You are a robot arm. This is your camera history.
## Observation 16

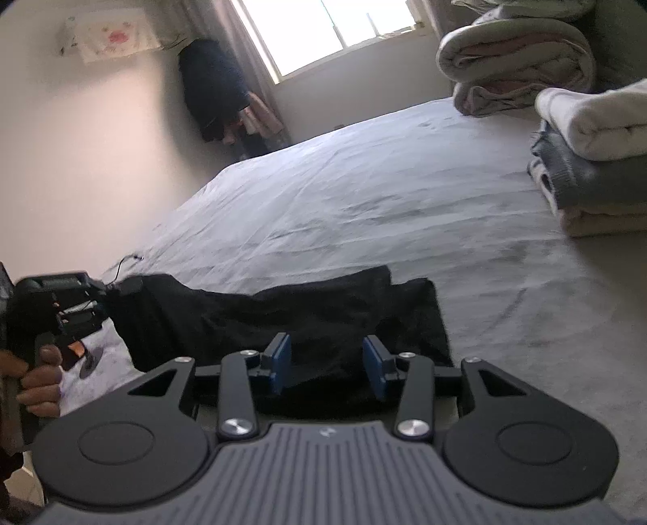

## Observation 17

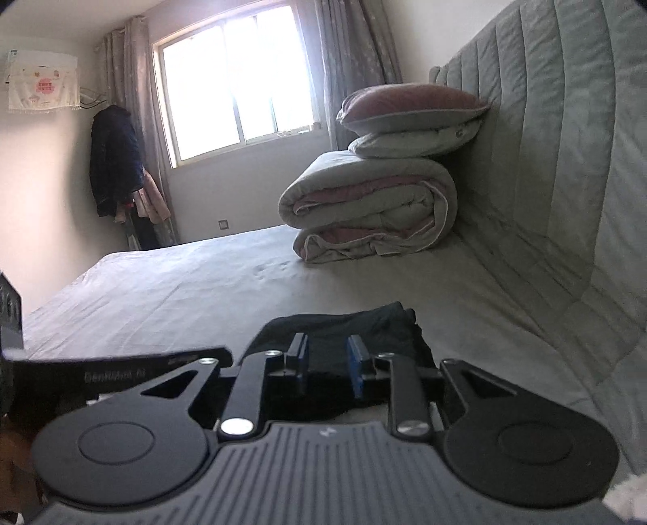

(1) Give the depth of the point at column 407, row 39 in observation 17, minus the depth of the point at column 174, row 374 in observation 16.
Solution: 136.6 centimeters
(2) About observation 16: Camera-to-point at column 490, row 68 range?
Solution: approximately 60.2 centimeters
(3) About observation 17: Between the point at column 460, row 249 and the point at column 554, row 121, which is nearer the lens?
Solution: the point at column 554, row 121
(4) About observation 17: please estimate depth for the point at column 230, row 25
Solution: approximately 186.7 centimeters
